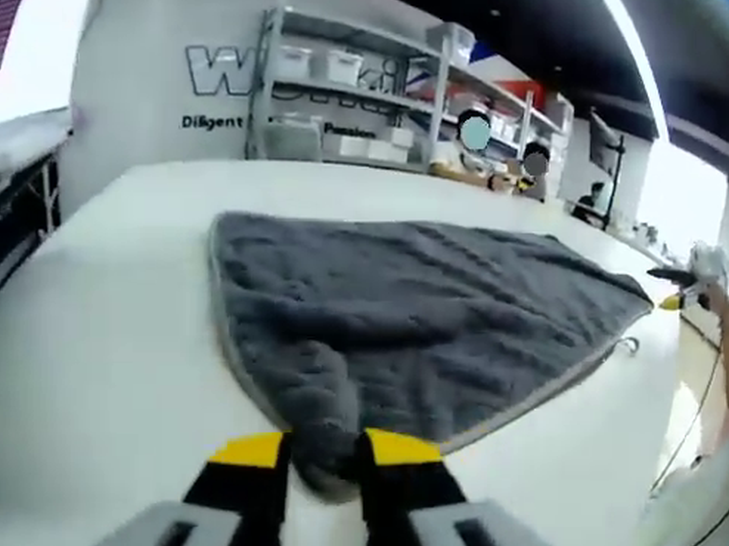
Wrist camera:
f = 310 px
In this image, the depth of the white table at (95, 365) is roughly 0.12 m.
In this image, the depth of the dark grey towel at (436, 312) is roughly 0.21 m.
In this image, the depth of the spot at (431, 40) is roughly 2.46 m.
